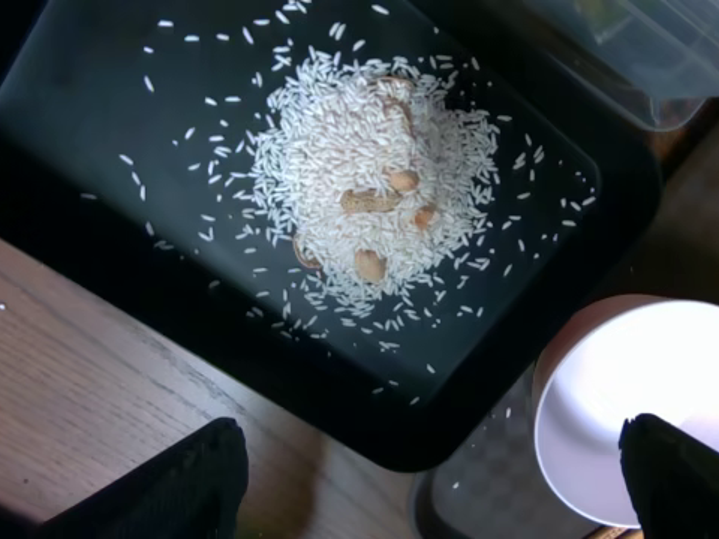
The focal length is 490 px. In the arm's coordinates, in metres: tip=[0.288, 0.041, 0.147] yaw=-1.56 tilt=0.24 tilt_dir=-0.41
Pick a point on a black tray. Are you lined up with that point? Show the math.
Black tray: pixel (78, 114)
Where the gripper would land: (398, 266)
Gap right in the picture ≈ -0.143 m
Gap up in the picture ≈ 0.071 m
Picture right, in the arm's axes = (cos(yaw), sin(yaw)) = (cos(-1.56), sin(-1.56)) = (0.011, -1.000)
Picture up, in the arm's axes = (-sin(yaw), cos(yaw)) = (1.000, 0.011)
Move = gap right * picture right + gap up * picture up = -0.143 * (0.011, -1.000) + 0.071 * (1.000, 0.011) = (0.069, 0.144) m
New position = tip + move = (0.288, 0.041) + (0.069, 0.144) = (0.357, 0.185) m
Length of the move = sqrt(0.069^2 + 0.144^2) = 0.160 m
Lined up (within 0.02 m)? 0.160 >= 0.02, so no
